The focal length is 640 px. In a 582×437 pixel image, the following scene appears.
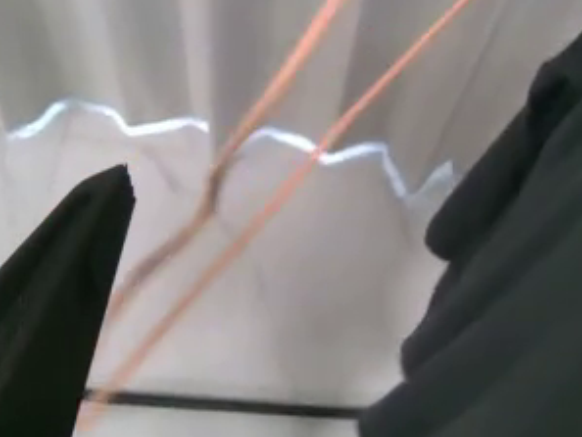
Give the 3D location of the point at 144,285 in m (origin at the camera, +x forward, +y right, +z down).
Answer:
(1.180, -0.270, 0.121)

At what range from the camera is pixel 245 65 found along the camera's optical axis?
1.116 metres

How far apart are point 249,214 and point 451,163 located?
16.70 inches

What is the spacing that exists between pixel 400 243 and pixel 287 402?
39.1 cm

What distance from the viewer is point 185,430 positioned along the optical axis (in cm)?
106.4

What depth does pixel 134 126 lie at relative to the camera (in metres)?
1.317

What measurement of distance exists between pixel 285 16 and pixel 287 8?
0.067 feet

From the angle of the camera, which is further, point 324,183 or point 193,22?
point 324,183

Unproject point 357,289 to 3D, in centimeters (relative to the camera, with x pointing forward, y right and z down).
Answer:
(122.0, 12.8, 13.4)

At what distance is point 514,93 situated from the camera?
1.082 meters

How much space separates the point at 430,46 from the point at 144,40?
1.622 ft

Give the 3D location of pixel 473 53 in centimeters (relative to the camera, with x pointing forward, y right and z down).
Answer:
(101.3, 29.8, -27.1)

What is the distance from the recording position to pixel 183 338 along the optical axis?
3.743 feet

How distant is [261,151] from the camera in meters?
1.336

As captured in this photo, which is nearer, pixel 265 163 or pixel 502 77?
pixel 502 77

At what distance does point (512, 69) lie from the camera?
1.037 metres

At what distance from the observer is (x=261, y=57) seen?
1.106 metres

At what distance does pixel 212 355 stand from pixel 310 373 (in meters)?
0.176

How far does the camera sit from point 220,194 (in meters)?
1.285

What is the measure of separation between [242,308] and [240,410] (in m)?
0.185
